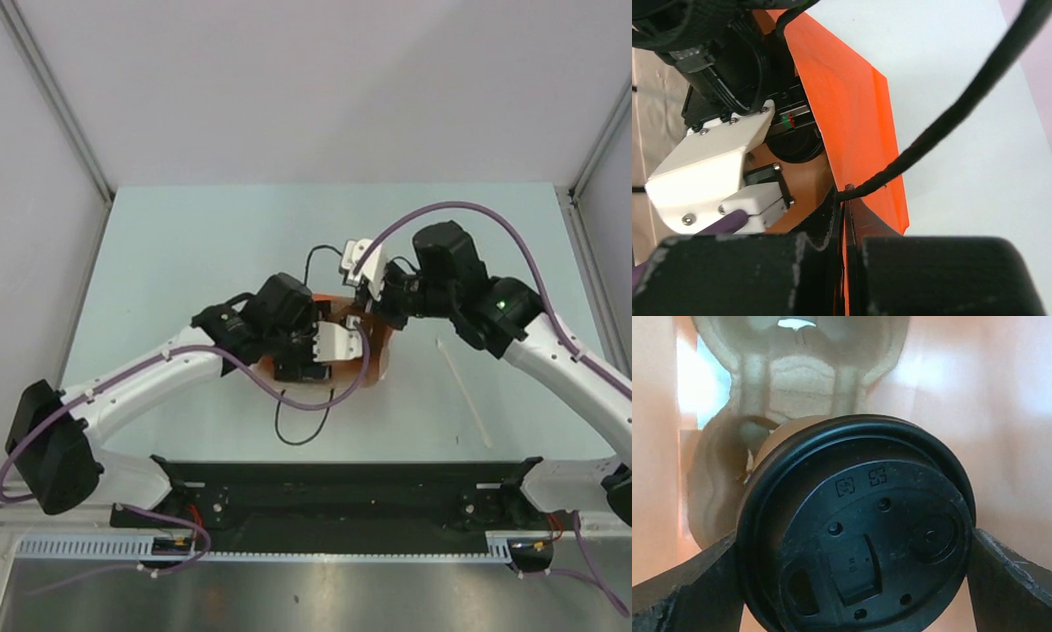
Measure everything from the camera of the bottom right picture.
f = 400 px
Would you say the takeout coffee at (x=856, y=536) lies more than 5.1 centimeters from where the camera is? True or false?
true
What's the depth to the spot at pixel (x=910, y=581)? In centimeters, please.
12.3 centimeters
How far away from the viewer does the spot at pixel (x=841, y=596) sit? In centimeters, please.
11.8 centimeters
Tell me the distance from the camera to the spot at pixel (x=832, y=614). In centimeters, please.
11.9 centimeters
